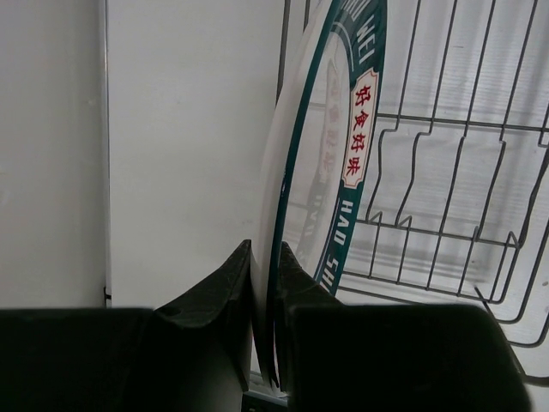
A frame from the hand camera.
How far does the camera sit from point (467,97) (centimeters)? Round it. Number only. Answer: 32
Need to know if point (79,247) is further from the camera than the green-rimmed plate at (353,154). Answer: yes
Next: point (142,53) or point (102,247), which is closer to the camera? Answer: point (142,53)
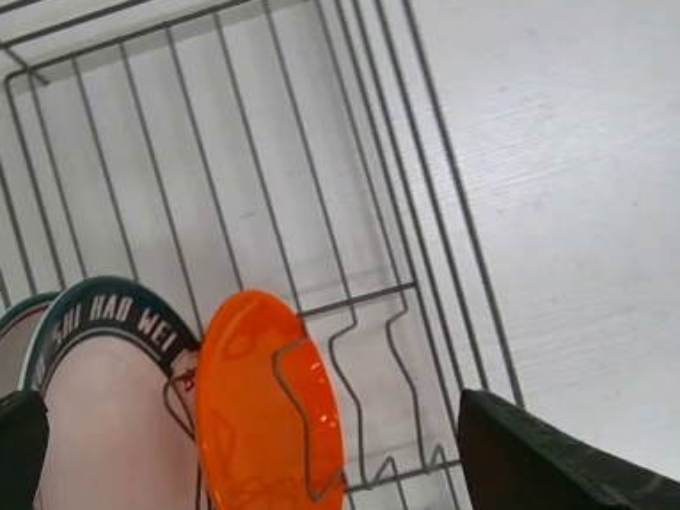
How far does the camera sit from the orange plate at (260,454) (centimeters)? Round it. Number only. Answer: 33
